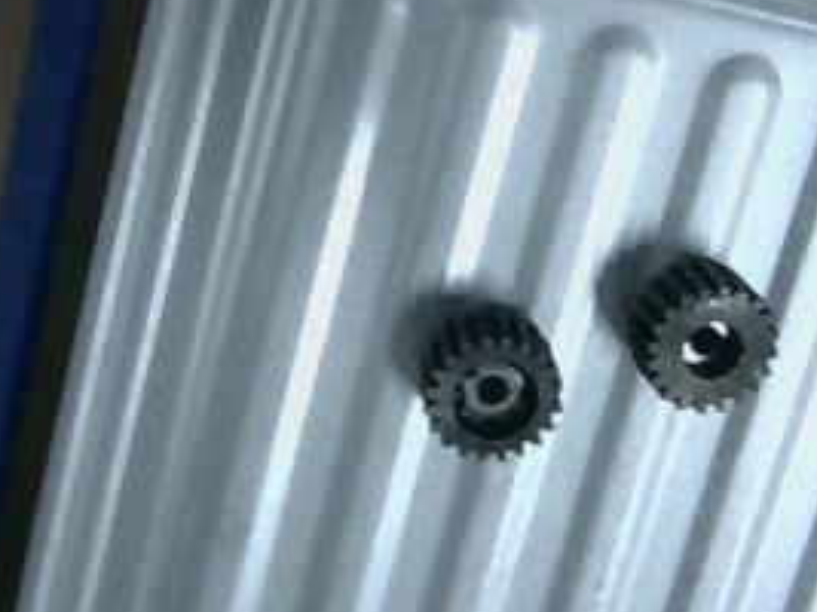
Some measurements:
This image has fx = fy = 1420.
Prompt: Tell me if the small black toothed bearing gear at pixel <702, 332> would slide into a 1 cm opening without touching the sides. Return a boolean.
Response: false

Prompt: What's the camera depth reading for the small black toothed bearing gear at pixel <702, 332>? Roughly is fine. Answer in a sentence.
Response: I'd say 23 cm.

